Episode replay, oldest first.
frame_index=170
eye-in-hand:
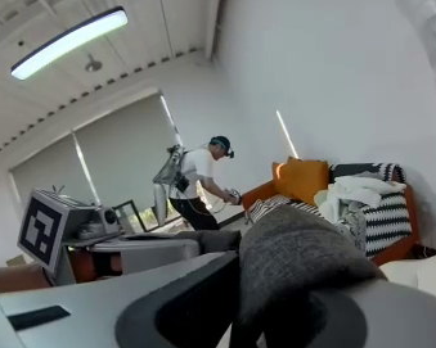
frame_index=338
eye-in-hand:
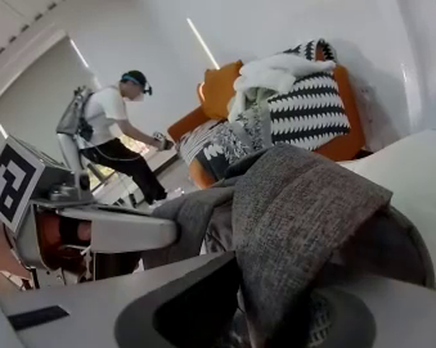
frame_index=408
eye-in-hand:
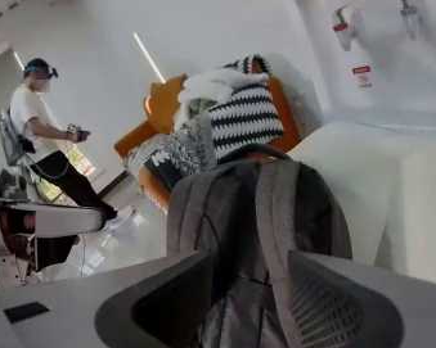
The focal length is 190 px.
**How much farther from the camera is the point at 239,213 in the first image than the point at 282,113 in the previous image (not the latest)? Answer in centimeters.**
260.2 cm

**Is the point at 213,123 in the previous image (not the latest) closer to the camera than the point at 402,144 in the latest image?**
no

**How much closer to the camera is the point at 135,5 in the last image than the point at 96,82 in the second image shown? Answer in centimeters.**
124.9 cm

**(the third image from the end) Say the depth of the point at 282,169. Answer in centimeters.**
188.5 cm

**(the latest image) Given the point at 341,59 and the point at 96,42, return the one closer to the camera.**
the point at 341,59

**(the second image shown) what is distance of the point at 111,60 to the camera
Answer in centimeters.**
225.4 cm

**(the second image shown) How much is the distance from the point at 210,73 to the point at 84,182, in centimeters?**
136.4 cm

